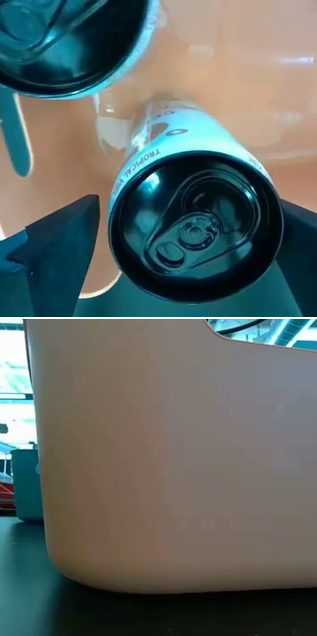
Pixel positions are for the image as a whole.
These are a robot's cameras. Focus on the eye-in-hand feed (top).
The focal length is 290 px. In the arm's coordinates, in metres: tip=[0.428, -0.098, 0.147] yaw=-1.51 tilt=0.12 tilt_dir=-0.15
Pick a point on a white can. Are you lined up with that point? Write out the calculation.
White can: at (194, 219)
Spot straight below the gripper: (183, 211)
Offset right in the picture: about -0.001 m
Offset up in the picture: about 0.008 m, ignoring height (the point only appears below the landing spot because of the viewpoint)
Picture right, in the arm's axes = (cos(yaw), sin(yaw)) = (cos(-1.51), sin(-1.51)) = (0.061, -0.998)
Picture up, in the arm's axes = (-sin(yaw), cos(yaw)) = (0.998, 0.061)
Move = offset right * picture right + offset up * picture up = -0.001 * (0.061, -0.998) + 0.008 * (0.998, 0.061) = (0.008, 0.001) m
Target = tip + move = (0.428, -0.098) + (0.008, 0.001) = (0.436, -0.097) m
Length of the move = sqrt(0.008^2 + 0.001^2) = 0.008 m
Lined up (within 0.02 m)? 0.008 < 0.02, so yes
